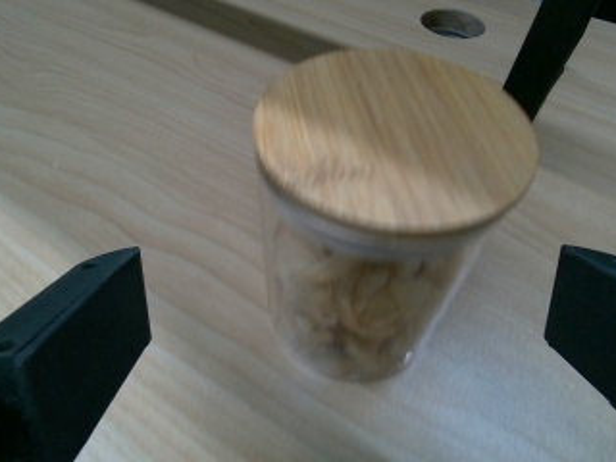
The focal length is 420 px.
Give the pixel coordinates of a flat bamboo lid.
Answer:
(395,137)

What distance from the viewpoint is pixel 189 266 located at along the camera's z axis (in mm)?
234

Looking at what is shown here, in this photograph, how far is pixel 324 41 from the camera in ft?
1.335

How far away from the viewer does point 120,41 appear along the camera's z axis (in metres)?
0.376

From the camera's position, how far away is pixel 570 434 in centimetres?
19.5

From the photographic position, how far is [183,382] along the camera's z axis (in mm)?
195

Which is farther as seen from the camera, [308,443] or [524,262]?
[524,262]

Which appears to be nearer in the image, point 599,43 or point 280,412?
point 280,412

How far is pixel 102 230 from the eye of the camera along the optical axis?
246 millimetres

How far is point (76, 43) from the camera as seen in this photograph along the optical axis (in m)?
0.368

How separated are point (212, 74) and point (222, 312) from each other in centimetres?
22.5

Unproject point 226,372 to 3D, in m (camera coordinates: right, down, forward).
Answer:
(-0.040, 0.068, 0.202)

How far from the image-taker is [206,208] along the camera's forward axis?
26.1 cm

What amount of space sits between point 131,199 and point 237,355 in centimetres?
12.4

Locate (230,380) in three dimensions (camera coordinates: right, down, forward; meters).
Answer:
(-0.037, 0.071, 0.200)

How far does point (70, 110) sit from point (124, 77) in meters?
0.053

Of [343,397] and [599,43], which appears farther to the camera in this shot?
[599,43]
